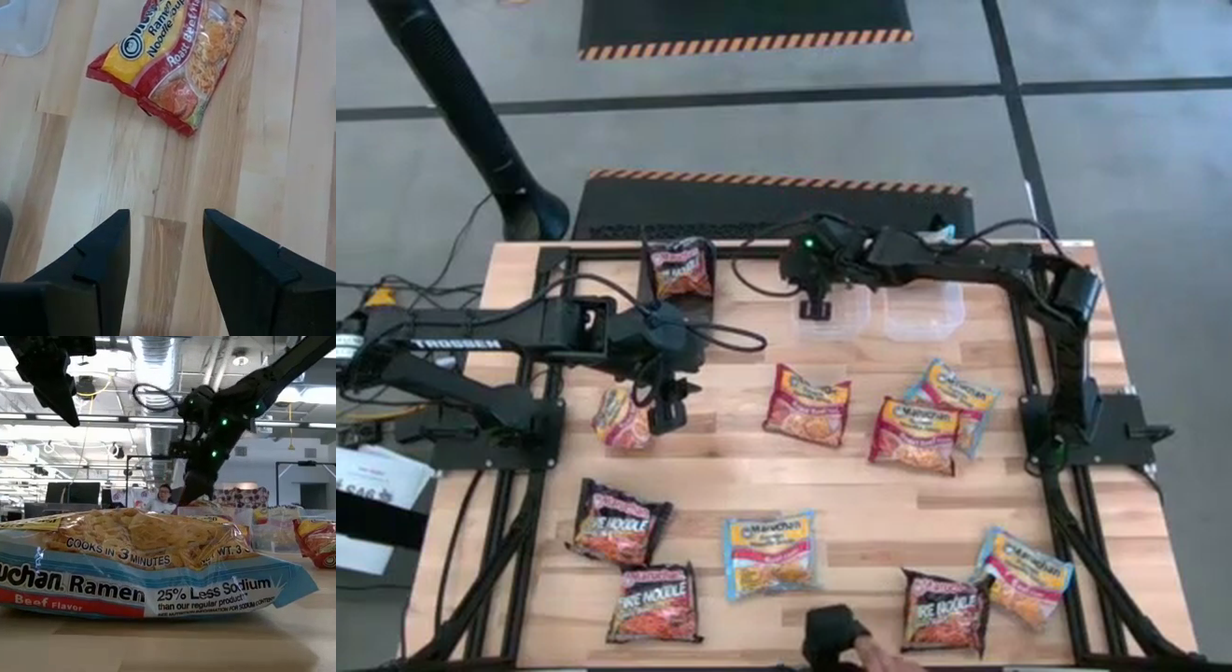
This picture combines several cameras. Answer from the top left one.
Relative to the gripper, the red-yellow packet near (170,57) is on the right.
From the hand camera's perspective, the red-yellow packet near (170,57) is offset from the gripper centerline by 0.06 m up.
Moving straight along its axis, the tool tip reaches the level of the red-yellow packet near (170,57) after 0.19 m.
